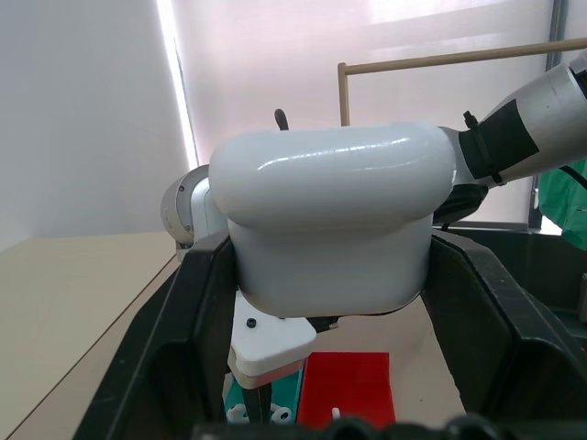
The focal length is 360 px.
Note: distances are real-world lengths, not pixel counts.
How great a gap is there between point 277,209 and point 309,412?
0.263m

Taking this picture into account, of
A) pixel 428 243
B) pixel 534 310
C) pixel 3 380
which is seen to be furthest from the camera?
pixel 3 380

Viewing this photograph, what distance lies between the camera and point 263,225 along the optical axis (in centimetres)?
7.8

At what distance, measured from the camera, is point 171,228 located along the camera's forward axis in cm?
27.9

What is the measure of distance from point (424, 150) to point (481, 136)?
0.807 feet

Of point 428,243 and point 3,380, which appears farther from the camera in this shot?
point 3,380

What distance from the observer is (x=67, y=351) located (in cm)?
41.2

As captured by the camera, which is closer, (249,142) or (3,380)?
(249,142)

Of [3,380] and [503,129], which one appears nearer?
[503,129]

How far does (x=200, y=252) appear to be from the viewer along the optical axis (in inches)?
3.20

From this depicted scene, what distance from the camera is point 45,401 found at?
0.340 meters

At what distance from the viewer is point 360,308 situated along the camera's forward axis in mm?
91

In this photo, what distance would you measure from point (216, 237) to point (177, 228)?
0.191 m

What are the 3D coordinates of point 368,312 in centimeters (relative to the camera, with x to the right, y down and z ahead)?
(1.9, 2.3, 9.2)

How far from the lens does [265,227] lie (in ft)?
0.260

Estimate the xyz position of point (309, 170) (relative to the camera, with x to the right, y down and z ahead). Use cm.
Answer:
(0.3, -1.0, 7.3)

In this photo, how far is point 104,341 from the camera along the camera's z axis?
0.424 metres

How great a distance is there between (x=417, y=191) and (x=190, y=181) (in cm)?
22.0

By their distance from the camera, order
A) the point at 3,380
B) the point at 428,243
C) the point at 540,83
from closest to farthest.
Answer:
1. the point at 428,243
2. the point at 540,83
3. the point at 3,380

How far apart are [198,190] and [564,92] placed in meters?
0.259

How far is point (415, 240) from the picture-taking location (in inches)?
3.33

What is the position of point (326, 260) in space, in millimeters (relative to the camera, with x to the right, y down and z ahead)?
(8, 10, 87)

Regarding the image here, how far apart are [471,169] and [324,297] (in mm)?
241
